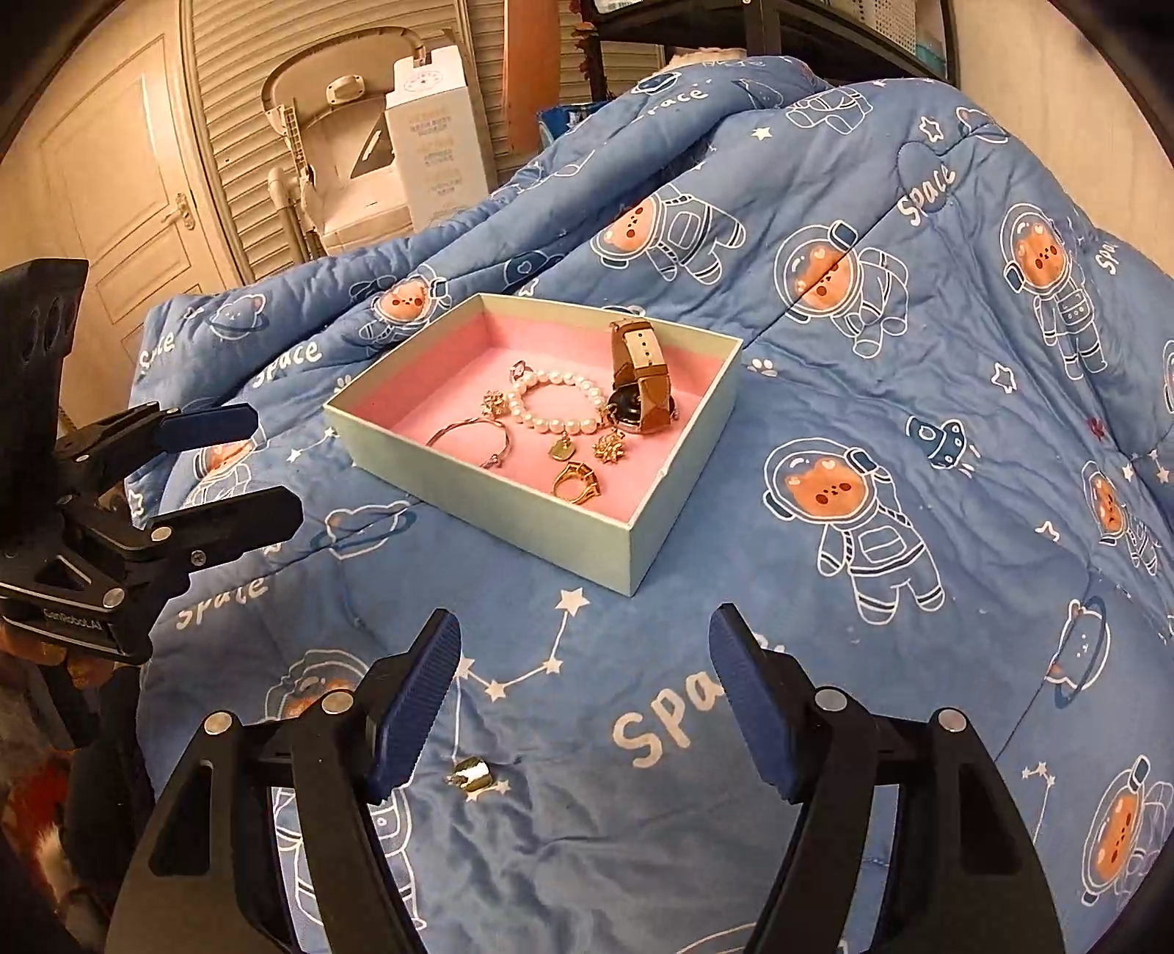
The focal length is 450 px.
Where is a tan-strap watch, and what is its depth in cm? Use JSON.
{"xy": [637, 374], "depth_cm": 22.7}
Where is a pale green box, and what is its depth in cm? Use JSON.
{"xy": [515, 505], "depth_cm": 18.2}
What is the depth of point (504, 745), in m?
0.150
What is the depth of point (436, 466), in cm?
19.8
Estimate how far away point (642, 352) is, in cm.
22.7
